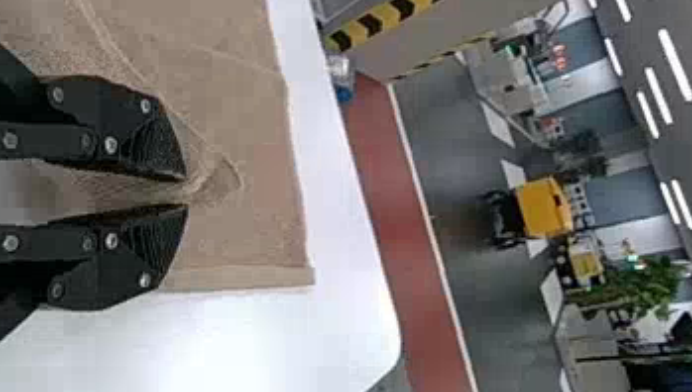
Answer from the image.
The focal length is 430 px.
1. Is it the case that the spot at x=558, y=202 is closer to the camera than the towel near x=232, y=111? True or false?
false
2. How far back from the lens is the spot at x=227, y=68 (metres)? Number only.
0.35
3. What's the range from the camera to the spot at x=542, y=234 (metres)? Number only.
4.59
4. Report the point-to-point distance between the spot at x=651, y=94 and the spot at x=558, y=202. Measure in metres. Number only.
7.14
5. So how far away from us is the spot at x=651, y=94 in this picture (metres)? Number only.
9.38
